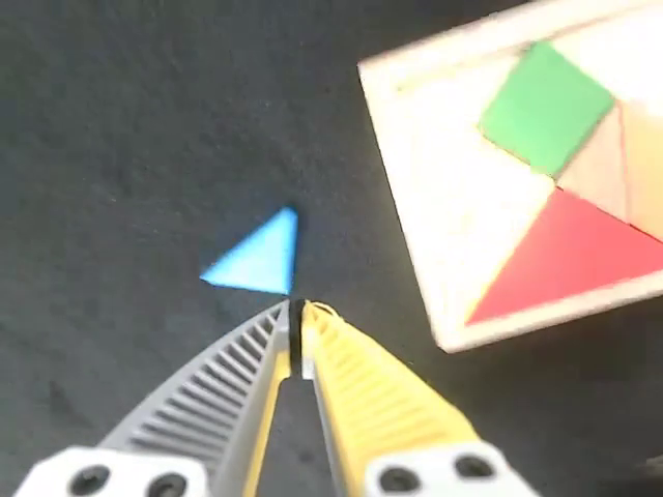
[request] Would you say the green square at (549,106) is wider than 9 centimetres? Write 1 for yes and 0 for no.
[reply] 0
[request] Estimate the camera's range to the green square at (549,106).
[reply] 17.2 centimetres.
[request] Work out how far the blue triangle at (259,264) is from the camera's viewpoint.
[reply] 19.7 centimetres.
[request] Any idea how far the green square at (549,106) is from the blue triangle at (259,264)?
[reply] 12.6 centimetres.
